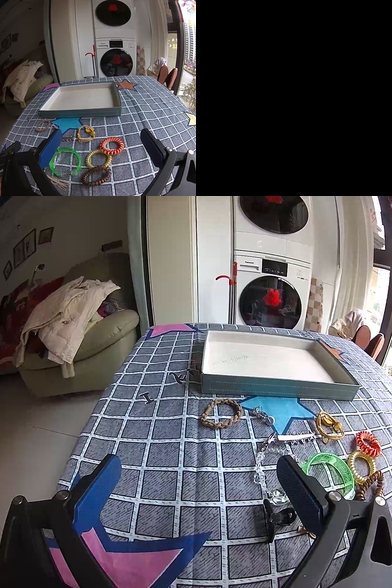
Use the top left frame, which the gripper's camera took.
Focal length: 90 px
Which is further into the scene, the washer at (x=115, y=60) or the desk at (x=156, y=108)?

The washer, by depth.

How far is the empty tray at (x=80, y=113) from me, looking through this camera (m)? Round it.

The empty tray at (x=80, y=113) sits about 0.28 m away.

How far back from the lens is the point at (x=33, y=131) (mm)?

It's roughly 246 mm from the lens.

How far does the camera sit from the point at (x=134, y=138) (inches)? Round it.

Approximately 8 in.

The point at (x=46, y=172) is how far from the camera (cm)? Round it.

Somewhere near 13 cm.

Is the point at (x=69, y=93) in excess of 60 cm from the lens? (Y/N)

N

